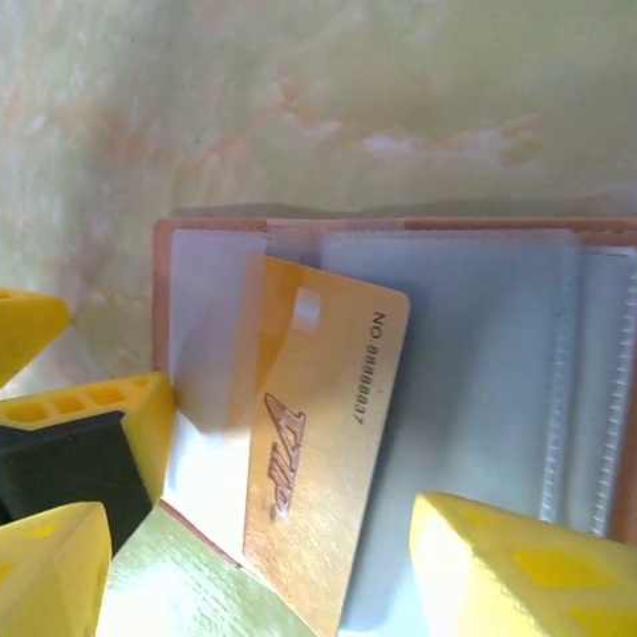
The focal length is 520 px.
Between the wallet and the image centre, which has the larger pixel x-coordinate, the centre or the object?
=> the object
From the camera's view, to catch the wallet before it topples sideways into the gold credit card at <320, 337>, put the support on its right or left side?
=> left
